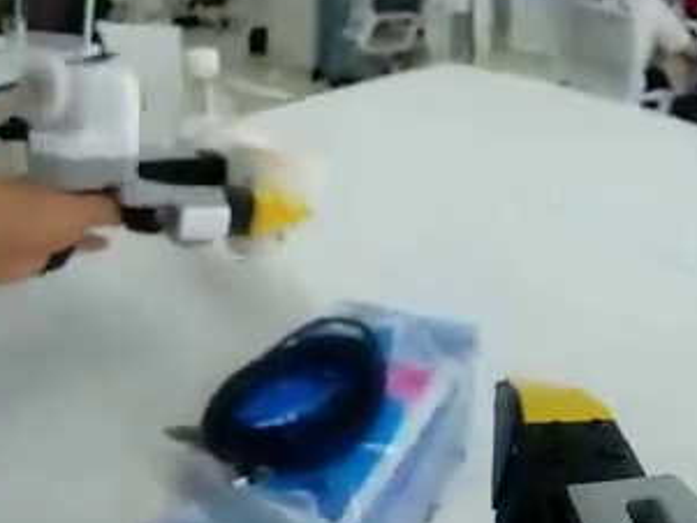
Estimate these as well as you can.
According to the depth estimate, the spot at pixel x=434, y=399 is 11 inches from the camera.
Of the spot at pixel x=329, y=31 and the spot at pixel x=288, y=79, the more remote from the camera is the spot at pixel x=288, y=79.
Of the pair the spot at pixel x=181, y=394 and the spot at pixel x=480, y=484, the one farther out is the spot at pixel x=181, y=394.
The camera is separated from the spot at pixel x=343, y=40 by 130 inches.
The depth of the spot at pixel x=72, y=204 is 10 inches.
